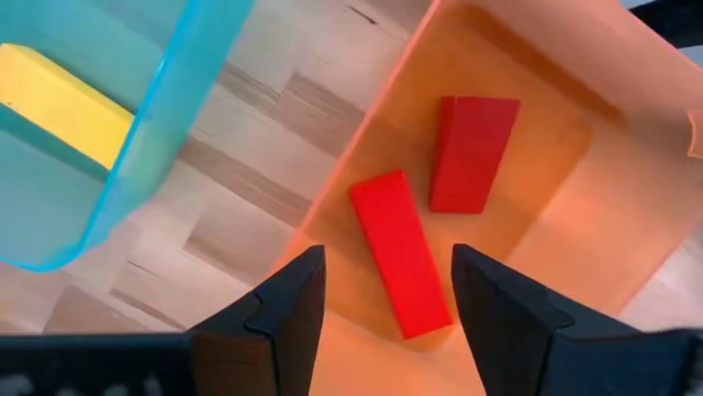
[request] Could you check which is nearer to the camera, the orange bin at <571, 220> or the spot at <647, 39>?
[reply] The spot at <647, 39>
[request] Could you check which is nearer to the camera, the spot at <643, 37> or the spot at <377, 266>?
[reply] The spot at <643, 37>
[request] Could you check which is nearer to the camera, the spot at <120, 135> or the spot at <203, 279>?
[reply] The spot at <120, 135>
[request] Distance of the orange bin at <571, 220> relative to the spot at <377, 266>? (in inches)
[reply] 4.5 inches
[request] Looking at this photo, what's the depth of the spot at <233, 118>? (in inches)
[reply] 7.1 inches
[request] For this image, determine the depth of the spot at <290, 118>. (in inches)
[reply] 7.2 inches
[request] How far is the spot at <233, 118> from the spot at <120, 135>? (in inches)
[reply] 2.0 inches
